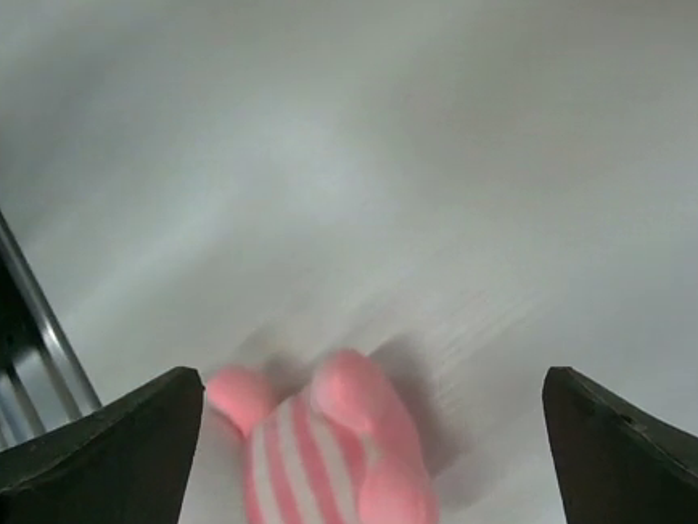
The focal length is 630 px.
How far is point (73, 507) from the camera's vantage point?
0.289 ft

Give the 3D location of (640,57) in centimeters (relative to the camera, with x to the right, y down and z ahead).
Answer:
(15.5, -10.9, 32.9)

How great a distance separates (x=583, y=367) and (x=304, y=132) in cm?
21.1

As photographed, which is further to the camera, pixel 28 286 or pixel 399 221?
pixel 28 286

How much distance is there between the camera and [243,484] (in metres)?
0.306

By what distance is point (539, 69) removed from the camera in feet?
1.134

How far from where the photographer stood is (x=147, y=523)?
114mm

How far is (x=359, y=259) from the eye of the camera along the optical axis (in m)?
0.368

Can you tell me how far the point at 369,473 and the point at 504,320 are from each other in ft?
0.370

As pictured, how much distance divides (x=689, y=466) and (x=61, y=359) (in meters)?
0.419

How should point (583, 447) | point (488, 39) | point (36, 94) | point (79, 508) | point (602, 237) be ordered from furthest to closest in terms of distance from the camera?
point (36, 94)
point (488, 39)
point (602, 237)
point (583, 447)
point (79, 508)

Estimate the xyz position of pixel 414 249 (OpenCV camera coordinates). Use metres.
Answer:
(0.037, -0.007, 0.358)

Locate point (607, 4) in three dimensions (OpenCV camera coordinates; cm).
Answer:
(14.0, -13.9, 33.8)

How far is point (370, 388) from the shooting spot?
0.969 feet

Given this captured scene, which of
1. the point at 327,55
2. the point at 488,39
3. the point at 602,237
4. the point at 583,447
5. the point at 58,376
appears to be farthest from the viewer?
the point at 58,376

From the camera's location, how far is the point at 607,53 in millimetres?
335

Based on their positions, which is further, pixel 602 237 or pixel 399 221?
pixel 399 221

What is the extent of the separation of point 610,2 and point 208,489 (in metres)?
0.328

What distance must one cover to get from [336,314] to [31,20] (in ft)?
1.025

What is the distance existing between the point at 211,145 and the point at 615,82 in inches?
9.52

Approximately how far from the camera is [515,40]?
1.154 ft

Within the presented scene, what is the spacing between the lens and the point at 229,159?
403 mm

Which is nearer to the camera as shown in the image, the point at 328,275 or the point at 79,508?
the point at 79,508
